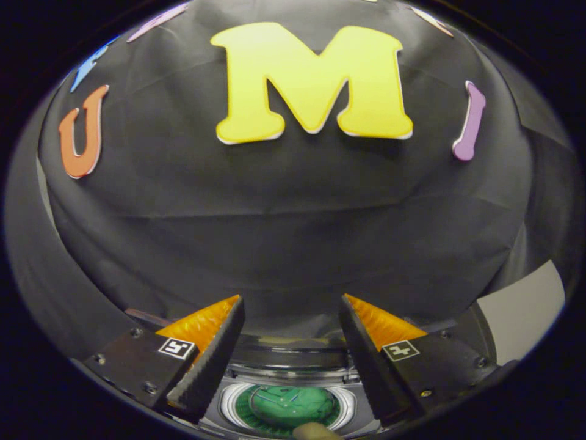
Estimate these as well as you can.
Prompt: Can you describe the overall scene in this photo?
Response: A wide-angle camera looks over two gripper fingers with orange parts toward a creased black cloth. Several colorful letter shapes are spread across the cloth, and a round green object is visible at the bottom between the fingers. The corners of the picture are dark.

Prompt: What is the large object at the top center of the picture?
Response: It is a yellow letter M.

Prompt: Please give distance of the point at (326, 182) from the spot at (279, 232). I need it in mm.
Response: around 171 mm

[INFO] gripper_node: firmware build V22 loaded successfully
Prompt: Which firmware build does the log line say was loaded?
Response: The log line says firmware build V22 was loaded.

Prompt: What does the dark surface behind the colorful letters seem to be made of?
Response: It seems to be made of black fabric with visible creases.

